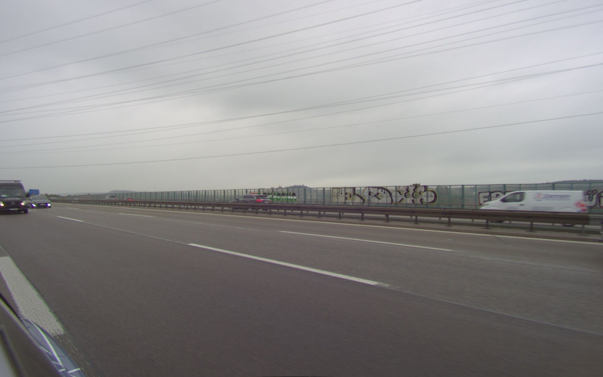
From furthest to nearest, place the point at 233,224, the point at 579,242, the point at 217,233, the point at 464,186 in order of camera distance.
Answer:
the point at 464,186, the point at 233,224, the point at 217,233, the point at 579,242

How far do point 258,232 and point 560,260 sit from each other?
9182 mm

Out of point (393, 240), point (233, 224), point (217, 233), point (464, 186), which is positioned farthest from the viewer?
point (464, 186)

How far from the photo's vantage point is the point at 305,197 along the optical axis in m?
44.5

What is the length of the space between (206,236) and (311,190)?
1279 inches

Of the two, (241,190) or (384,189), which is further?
(241,190)

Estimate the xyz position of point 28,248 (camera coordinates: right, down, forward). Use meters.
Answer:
(-8.25, 1.81, 9.62)

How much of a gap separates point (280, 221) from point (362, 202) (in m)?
22.2

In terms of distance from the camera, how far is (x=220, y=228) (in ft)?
47.1

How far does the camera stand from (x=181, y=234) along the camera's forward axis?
12.1 meters

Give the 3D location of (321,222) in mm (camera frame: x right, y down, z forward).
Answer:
(1237, 1720, 15811)

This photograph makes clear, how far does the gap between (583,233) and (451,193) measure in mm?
26240

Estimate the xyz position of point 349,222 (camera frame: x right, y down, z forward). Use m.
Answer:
(2.63, 1.70, 15.66)

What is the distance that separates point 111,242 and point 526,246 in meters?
12.5

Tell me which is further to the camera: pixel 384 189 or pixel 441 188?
pixel 384 189

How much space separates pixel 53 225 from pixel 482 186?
33.0 m

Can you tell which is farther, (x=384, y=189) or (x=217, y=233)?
(x=384, y=189)

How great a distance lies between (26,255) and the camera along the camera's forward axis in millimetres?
8248

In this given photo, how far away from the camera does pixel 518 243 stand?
8933mm

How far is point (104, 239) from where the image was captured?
11.0 m

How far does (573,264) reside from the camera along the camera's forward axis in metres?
6.58

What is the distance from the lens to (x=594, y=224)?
6.51 meters

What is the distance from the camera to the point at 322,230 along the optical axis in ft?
42.7
